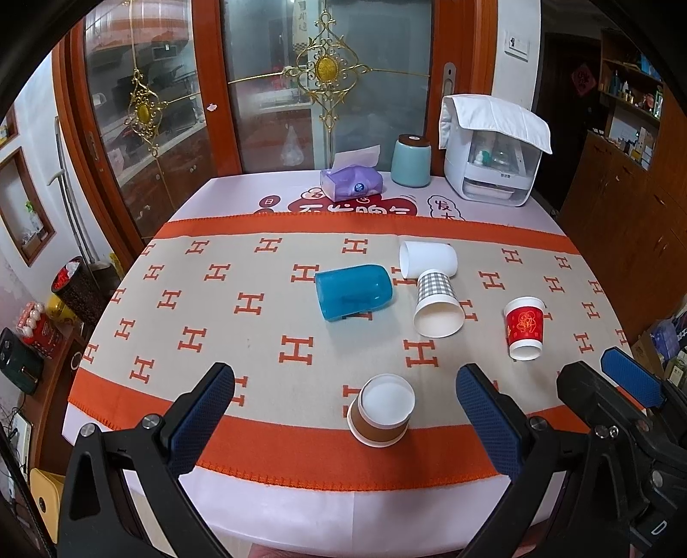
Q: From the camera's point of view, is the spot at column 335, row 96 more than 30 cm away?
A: Yes
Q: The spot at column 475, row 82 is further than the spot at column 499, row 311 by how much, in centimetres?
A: 11.4 cm
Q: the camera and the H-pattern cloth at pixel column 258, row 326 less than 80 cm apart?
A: Yes
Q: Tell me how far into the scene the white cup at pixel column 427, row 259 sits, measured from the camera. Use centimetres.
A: 40.6 cm
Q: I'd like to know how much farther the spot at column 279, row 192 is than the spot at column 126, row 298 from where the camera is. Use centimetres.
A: 24.9 cm
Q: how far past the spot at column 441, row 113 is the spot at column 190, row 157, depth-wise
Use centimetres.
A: 22.8 cm
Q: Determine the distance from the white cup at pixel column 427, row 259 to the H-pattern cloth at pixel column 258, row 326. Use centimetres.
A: 28.5 cm
